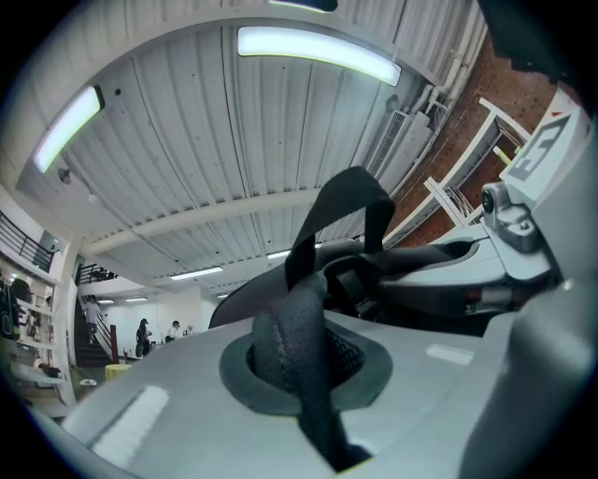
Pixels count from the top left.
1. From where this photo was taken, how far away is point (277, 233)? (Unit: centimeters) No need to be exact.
roughly 305 centimeters
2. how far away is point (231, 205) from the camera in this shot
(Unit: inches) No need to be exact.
roughly 73 inches
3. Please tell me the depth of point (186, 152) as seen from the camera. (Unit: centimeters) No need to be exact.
roughly 111 centimeters
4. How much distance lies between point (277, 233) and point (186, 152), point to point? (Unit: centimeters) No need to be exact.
roughly 221 centimeters
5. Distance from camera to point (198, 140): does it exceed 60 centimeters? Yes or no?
yes
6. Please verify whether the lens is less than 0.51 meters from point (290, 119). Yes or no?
no
